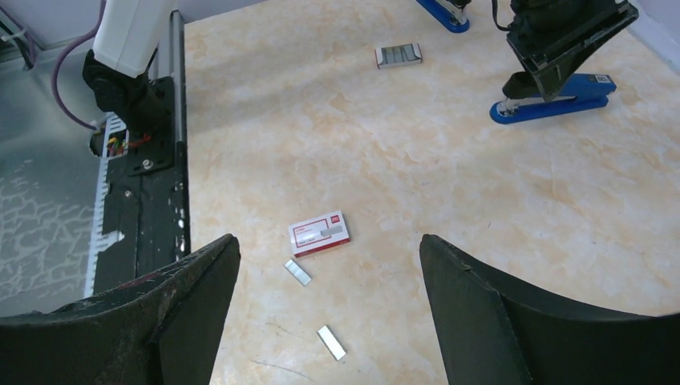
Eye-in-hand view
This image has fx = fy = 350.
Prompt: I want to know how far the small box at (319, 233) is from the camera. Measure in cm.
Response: The small box at (319, 233) sits about 41.6 cm away.

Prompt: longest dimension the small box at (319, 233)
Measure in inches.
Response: 2.7 in end to end.

